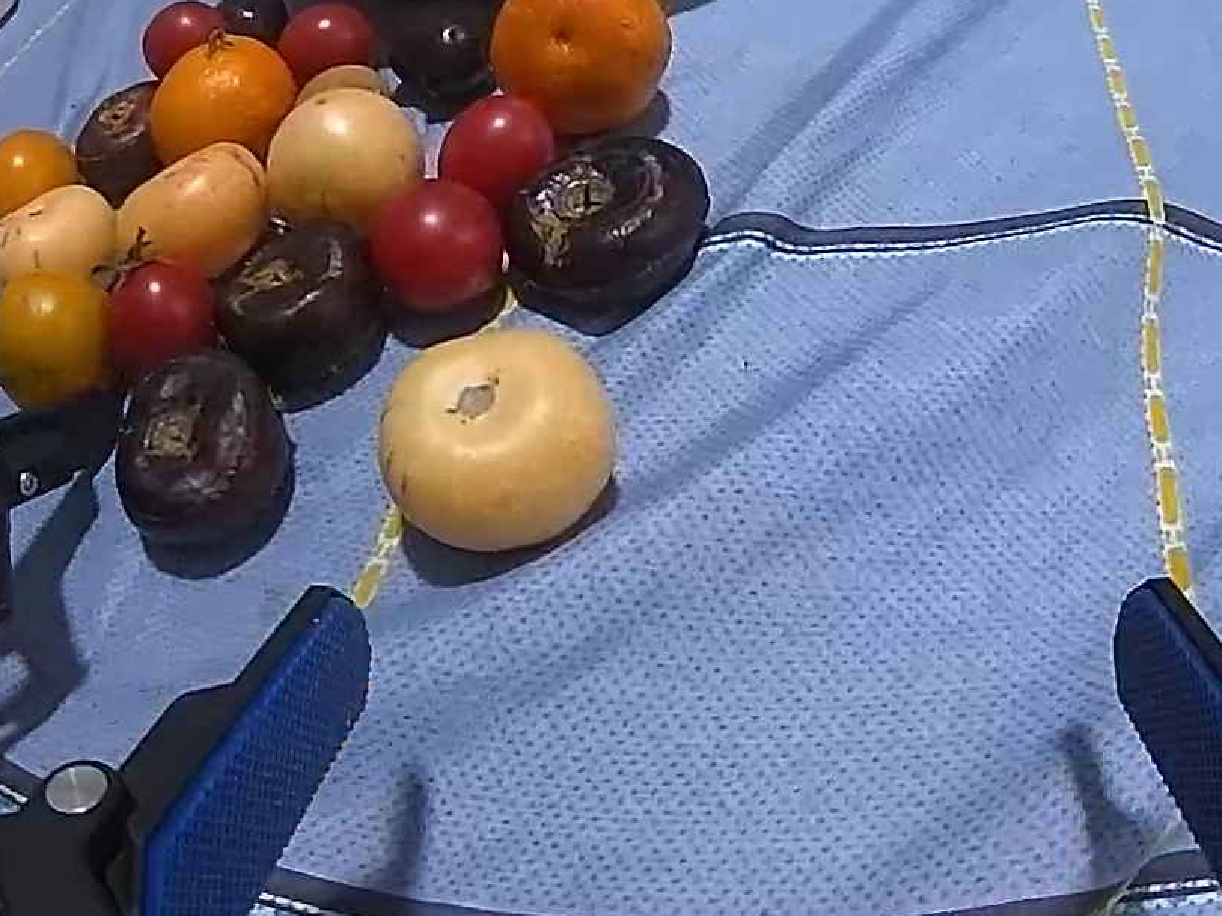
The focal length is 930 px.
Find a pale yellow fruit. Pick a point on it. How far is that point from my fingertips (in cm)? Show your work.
Where the fingertips would meet: at (754, 587), depth: about 12.9 cm
Pale yellow fruit: at (494, 430), depth: about 15.4 cm
Ahead = object depth - fingertip depth = 15.4 - 12.9 = 2.5 cm
Right of the fingertips: about -4.4 cm
Down from the fingertips: about -2.0 cm
Total distance = sqrt(ahead^2 + right^2 + down^2) = sqrt(2.5^2 + (-4.4)^2 + (-2.0)^2) = 5.4 cm
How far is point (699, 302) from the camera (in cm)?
20.5
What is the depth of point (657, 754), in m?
0.140
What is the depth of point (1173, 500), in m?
0.167
